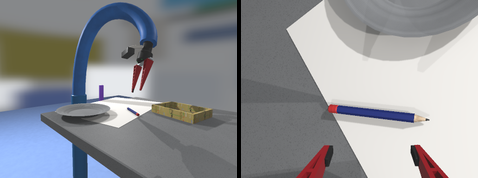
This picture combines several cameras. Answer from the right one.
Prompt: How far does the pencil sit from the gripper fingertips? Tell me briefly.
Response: Approximately 7.4 cm.

